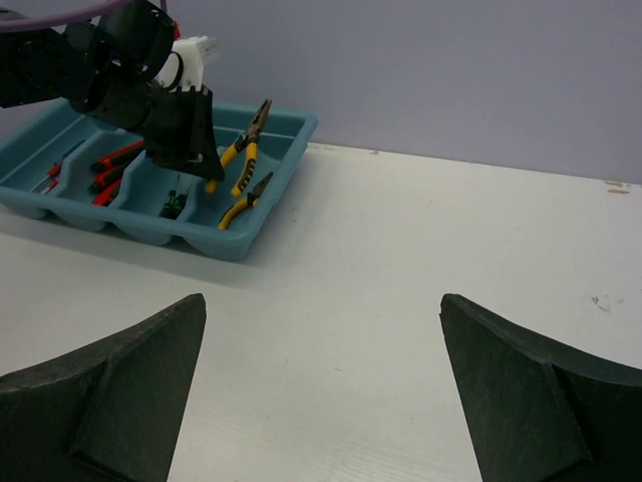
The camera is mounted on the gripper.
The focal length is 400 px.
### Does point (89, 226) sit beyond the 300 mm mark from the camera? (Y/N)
Y

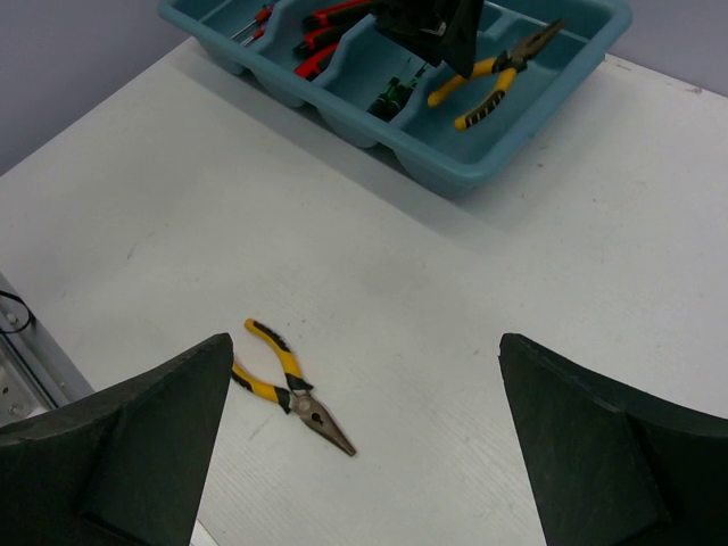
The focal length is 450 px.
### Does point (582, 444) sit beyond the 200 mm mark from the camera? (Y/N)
N

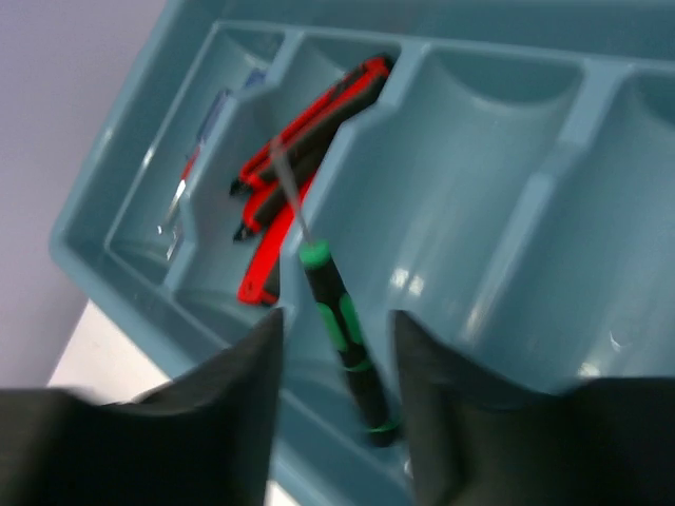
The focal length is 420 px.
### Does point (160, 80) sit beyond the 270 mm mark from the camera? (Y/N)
Y

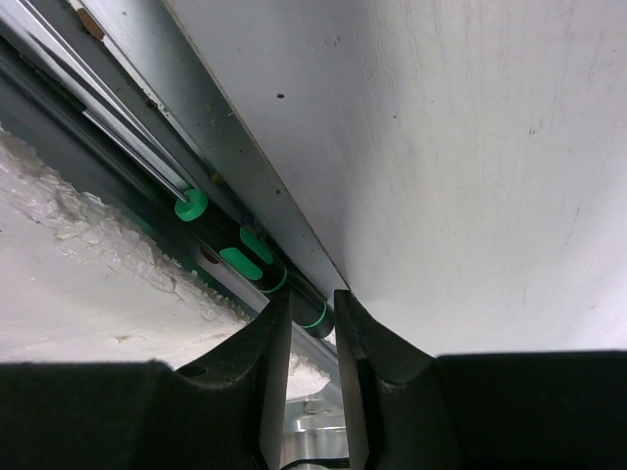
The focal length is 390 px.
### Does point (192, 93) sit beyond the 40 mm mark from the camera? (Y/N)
Y

